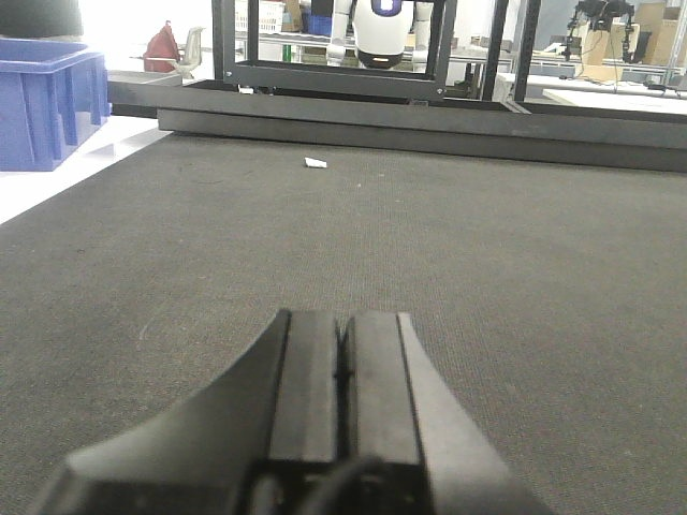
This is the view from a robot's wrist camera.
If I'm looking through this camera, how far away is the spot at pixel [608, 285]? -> approximately 48.6 cm
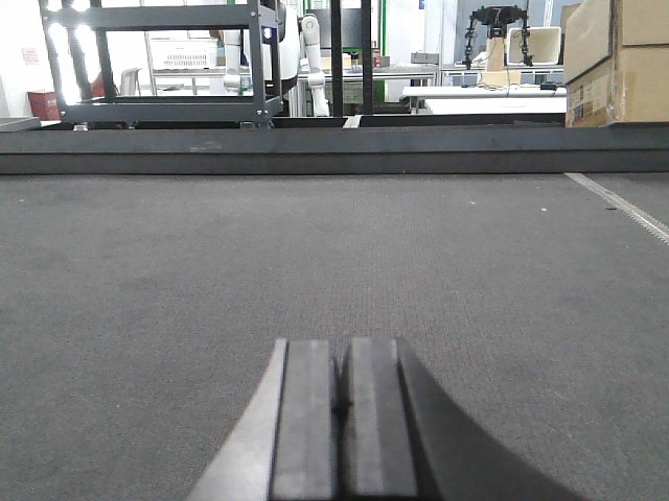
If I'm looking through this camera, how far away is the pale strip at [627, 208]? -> approximately 70.0 cm
